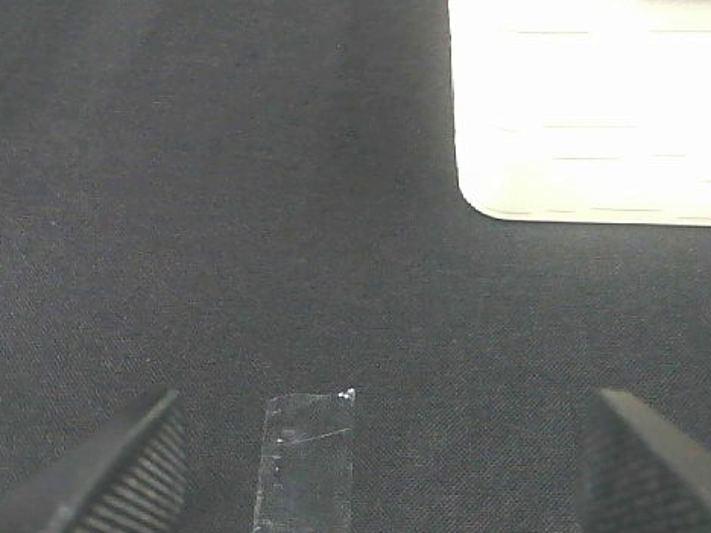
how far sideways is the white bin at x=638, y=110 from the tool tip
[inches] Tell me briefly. Estimate: 4.9 in to the right.
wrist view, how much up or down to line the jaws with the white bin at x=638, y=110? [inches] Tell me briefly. Moving 0.2 in up aligns it.
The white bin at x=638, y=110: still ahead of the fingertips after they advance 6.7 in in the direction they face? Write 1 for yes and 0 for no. 1
